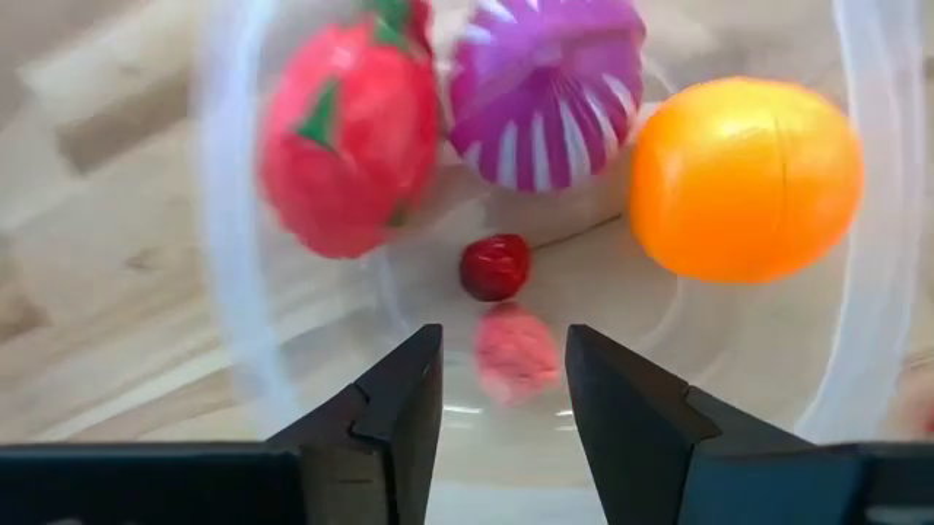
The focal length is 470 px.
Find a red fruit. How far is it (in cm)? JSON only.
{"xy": [350, 131], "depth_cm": 11.3}
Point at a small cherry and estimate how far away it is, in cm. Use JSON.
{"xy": [496, 266], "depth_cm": 14.6}
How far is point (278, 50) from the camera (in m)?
0.164
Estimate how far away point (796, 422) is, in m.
0.160
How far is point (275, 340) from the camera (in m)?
0.176
